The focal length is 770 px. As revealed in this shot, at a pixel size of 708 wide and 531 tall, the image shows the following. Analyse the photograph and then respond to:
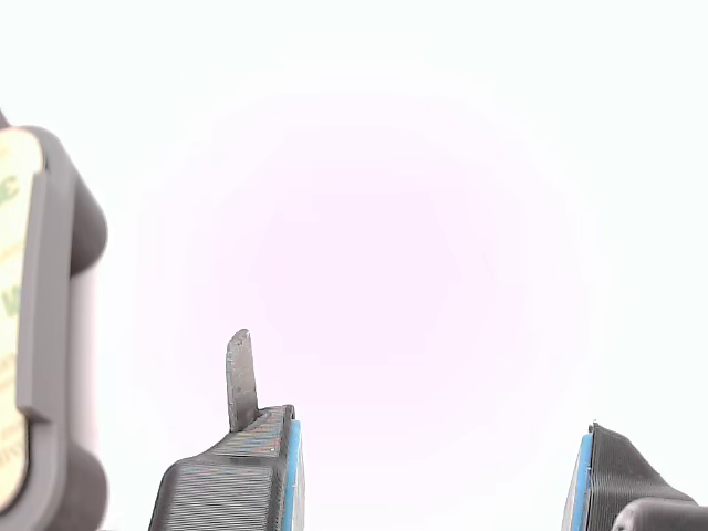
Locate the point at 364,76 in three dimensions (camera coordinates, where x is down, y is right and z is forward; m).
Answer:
(-0.094, -0.001, 0.337)

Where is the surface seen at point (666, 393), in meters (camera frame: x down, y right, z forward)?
(0.042, 0.115, 0.269)

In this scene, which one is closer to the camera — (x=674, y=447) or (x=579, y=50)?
(x=674, y=447)

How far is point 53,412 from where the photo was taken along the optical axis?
237 millimetres

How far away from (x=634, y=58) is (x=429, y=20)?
103 mm

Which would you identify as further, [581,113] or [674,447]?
[581,113]

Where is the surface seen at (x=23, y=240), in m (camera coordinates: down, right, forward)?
(-0.016, -0.130, 0.262)

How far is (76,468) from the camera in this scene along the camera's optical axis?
25.8cm

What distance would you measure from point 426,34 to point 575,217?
11.6 centimetres

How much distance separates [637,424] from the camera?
26.8 cm

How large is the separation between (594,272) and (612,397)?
2.05 inches

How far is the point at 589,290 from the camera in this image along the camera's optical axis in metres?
0.29

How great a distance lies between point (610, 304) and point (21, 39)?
0.33 m

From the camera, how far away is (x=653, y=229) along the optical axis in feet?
0.98

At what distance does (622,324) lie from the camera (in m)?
0.29

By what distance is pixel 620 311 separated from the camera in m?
0.29

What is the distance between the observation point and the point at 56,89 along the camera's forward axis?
0.35 metres

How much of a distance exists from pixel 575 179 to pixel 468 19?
10.1cm

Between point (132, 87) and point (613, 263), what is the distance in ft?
0.77

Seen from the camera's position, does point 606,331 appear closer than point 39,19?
Yes

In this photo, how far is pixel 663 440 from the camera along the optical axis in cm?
26.1
